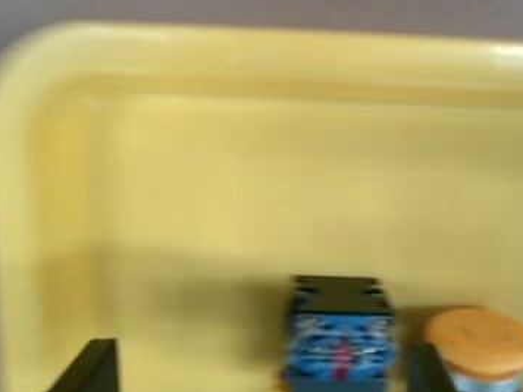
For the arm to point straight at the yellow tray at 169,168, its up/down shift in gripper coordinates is 5 centimeters up.
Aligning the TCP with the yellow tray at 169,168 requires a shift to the left.
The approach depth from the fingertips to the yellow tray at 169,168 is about 4 centimeters.
